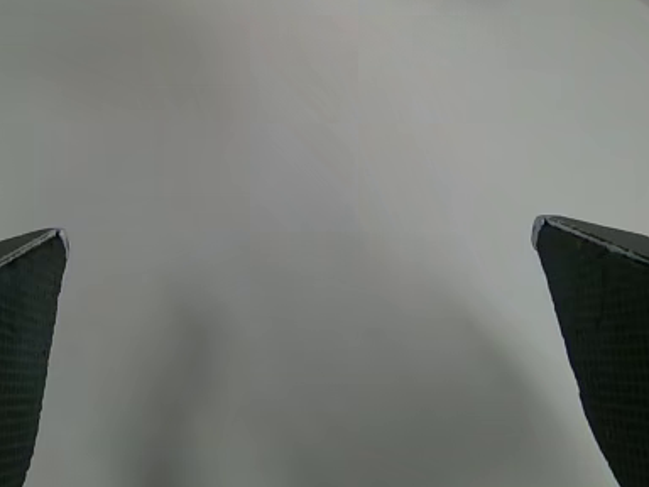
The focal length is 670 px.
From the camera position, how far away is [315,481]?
14.8cm

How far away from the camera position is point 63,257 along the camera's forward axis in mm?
98

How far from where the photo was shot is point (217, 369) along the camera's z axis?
15.8 cm

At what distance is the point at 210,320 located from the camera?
165 millimetres

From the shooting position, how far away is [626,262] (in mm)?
84

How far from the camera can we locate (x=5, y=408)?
0.075 m

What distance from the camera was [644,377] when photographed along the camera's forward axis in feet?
0.263

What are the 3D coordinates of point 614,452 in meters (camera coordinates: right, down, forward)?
(0.035, 0.025, 0.087)

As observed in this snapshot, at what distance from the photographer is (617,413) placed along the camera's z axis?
0.282 ft

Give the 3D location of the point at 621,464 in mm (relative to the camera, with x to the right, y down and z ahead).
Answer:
(35, 26, 86)

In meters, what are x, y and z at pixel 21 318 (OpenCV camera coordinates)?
(-0.038, 0.010, 0.081)

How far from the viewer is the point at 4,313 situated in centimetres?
7.5
